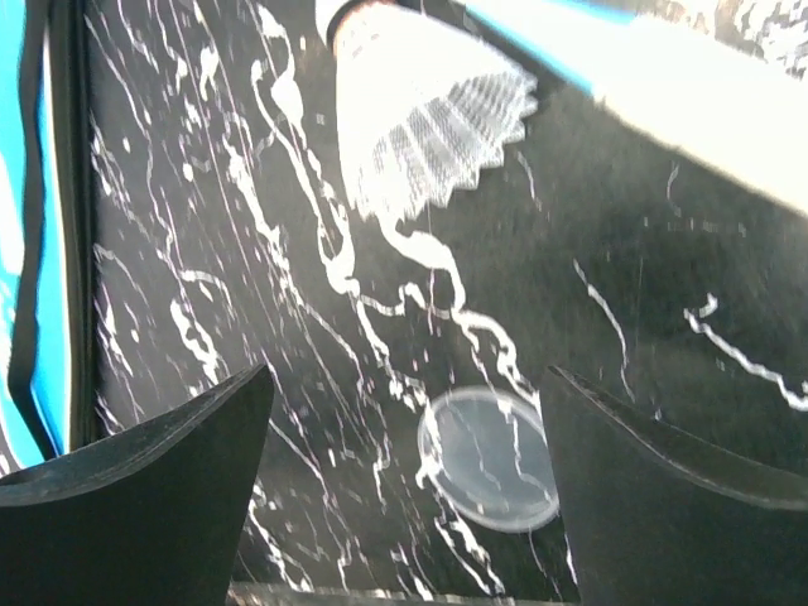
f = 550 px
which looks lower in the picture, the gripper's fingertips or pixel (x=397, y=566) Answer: pixel (x=397, y=566)
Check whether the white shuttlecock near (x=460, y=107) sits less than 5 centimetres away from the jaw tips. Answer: no
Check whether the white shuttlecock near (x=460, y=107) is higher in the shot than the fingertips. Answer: yes
